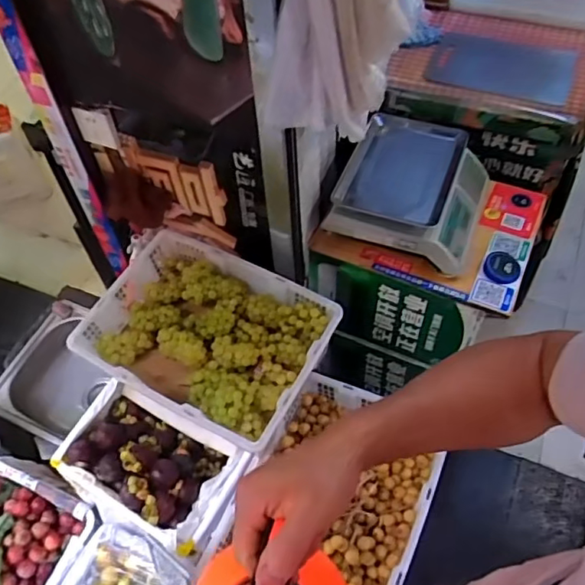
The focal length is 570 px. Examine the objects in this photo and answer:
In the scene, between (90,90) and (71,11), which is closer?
(71,11)

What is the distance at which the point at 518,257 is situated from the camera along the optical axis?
130.6cm

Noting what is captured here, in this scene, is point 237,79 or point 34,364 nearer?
point 237,79

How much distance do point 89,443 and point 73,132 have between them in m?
0.679

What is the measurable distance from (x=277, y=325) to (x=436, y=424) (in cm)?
77.9

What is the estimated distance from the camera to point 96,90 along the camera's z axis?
1.155 meters

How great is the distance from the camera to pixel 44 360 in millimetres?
1641

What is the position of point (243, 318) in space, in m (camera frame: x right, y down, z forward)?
(-0.108, 0.059, 1.260)

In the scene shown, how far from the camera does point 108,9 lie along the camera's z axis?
0.984m

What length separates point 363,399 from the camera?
4.146 feet

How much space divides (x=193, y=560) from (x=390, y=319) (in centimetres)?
69.4

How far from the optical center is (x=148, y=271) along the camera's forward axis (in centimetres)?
133.9

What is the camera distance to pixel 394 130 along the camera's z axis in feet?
4.516

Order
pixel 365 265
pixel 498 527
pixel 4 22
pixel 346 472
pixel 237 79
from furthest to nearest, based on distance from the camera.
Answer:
pixel 498 527
pixel 365 265
pixel 4 22
pixel 237 79
pixel 346 472

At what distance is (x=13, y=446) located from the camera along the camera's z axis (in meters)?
1.500

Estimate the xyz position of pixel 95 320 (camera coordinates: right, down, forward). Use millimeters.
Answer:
(-439, 62, 1264)

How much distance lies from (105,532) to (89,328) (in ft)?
1.427

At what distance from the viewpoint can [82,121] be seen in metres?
1.225

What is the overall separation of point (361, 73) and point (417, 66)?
537 mm

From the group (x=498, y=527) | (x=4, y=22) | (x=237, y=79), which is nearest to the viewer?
(x=237, y=79)

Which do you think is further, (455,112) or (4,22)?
(455,112)

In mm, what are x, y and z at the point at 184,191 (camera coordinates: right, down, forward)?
(-245, -229, 1285)

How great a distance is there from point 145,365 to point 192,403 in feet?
0.563
